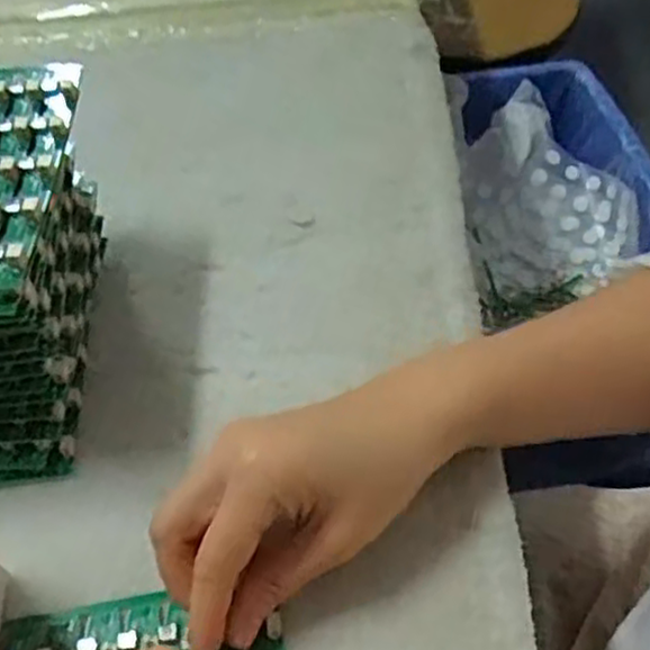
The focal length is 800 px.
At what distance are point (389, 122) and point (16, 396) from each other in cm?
31.2

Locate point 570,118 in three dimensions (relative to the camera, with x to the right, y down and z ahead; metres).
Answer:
(0.289, -0.241, 0.932)

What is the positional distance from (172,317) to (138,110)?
198 mm

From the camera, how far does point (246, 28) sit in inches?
25.43

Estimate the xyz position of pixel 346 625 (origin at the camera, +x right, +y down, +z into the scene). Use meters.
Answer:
(0.010, 0.128, 0.336)

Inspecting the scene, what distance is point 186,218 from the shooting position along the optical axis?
507mm

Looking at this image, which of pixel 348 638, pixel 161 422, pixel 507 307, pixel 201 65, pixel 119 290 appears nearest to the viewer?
pixel 348 638

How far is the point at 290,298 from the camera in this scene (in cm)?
45.5

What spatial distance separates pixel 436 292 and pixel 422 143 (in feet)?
0.447

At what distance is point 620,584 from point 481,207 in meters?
0.490

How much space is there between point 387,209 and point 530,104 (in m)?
0.523

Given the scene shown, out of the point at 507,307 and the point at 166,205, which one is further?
the point at 507,307

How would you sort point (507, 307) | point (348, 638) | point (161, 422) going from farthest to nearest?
point (507, 307)
point (161, 422)
point (348, 638)

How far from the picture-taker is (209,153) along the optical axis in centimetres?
54.3

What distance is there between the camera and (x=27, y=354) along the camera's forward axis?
36.5 centimetres

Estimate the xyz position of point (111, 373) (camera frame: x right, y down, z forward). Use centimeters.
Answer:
(-11.4, 2.7, 43.6)

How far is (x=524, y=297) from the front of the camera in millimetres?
879

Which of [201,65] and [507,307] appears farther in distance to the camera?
[507,307]

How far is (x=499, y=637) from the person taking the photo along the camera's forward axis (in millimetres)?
330

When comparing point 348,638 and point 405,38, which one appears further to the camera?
point 405,38

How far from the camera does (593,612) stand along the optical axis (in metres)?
0.511

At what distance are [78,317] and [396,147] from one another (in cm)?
24.4

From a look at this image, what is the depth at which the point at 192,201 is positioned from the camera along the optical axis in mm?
518
